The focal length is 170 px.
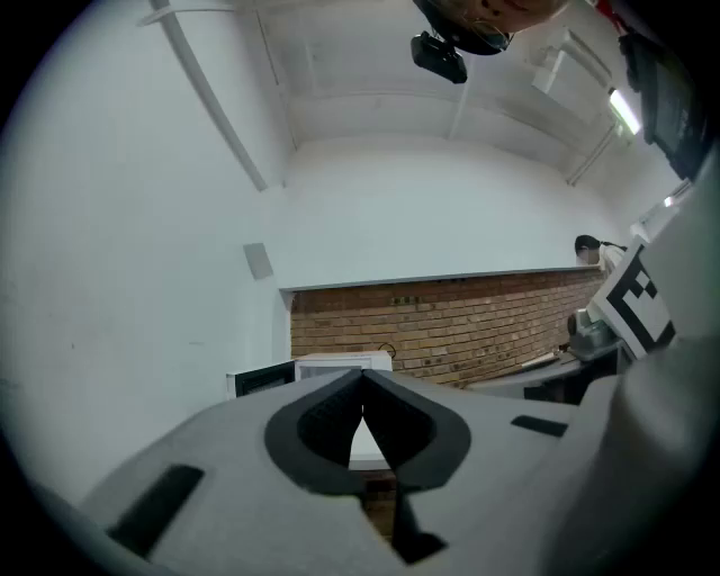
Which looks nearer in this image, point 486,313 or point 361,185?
point 486,313

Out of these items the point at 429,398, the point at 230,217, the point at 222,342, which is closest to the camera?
the point at 429,398

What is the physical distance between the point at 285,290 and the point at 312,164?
3.993ft

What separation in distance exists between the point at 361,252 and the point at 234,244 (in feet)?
2.487

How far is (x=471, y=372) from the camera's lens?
3.053ft

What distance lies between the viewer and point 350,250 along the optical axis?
1.056 meters

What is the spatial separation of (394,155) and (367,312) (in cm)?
144.2

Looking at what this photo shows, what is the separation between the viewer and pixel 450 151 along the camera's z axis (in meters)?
1.367

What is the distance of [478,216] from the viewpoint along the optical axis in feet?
3.577

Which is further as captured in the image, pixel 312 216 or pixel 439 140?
pixel 439 140

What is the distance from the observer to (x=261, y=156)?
953mm

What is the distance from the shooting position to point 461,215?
109.6cm

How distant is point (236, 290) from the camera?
81.9cm

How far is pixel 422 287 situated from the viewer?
113.2 cm

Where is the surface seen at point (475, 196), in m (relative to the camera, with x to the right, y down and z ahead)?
(0.947, -0.747, 1.152)

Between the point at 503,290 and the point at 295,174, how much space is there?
2.016 meters

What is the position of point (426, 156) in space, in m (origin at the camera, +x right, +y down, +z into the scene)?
(0.630, -1.237, 1.328)

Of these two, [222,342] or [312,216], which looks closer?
[222,342]

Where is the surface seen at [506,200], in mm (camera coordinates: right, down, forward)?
(1298, -763, 1137)

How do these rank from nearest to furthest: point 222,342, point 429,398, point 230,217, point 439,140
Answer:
1. point 429,398
2. point 222,342
3. point 230,217
4. point 439,140

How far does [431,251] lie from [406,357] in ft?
2.266

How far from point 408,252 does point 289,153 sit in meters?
1.604

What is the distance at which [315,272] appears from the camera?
1.035m
